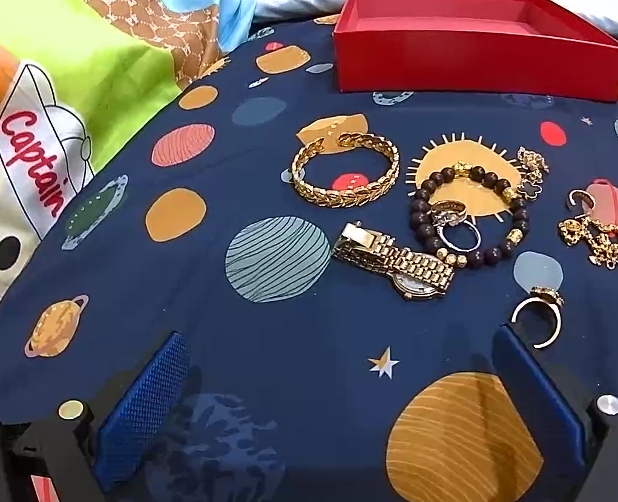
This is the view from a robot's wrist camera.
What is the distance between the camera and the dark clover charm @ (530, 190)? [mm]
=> Looks like 170 millimetres.
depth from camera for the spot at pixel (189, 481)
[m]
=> The depth is 0.107 metres.
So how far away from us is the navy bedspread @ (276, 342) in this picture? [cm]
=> The camera is 14.1 centimetres from the navy bedspread @ (276, 342).
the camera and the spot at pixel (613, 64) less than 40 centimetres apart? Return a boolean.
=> True
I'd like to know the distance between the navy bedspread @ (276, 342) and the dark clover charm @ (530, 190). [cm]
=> approx 14.8 centimetres
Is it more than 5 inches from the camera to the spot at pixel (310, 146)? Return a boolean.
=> True
